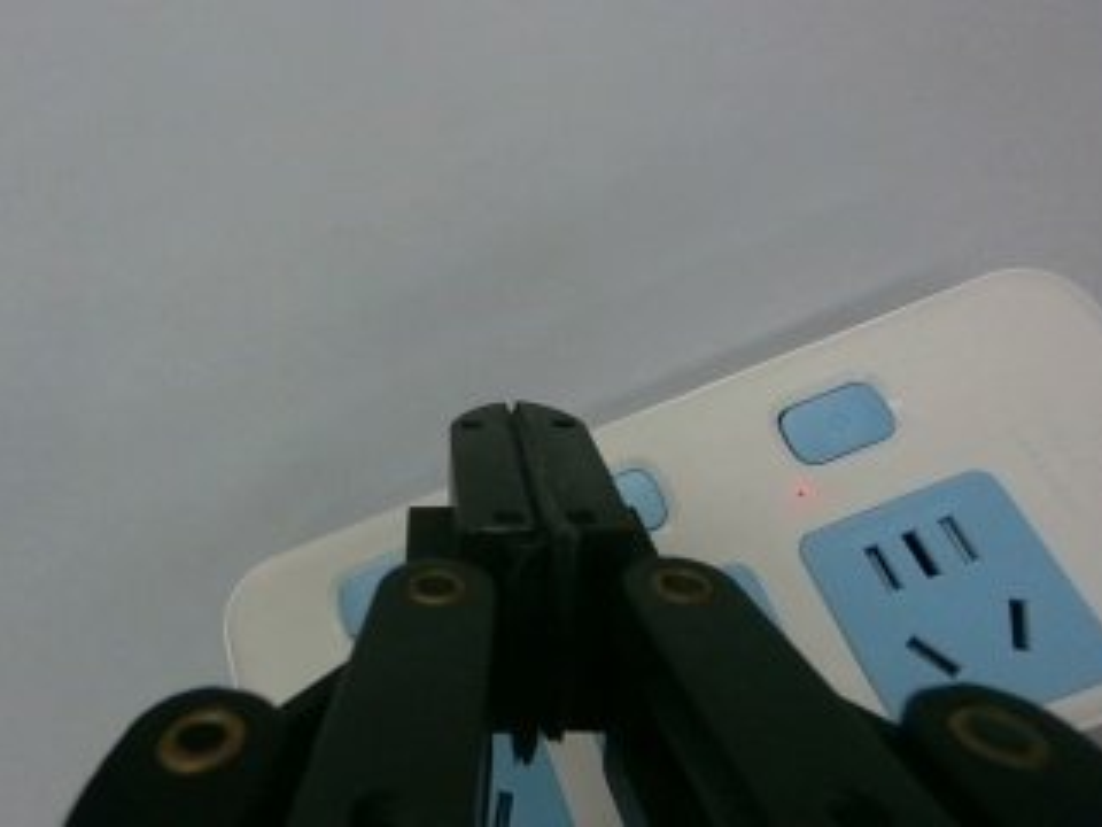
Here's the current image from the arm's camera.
the blue switch actual length (meters): 0.019
estimated width of the blue switch (meters): 0.013
est. distance the blue switch at (838, 422) to the power strip at (962, 449) (meters): 0.021
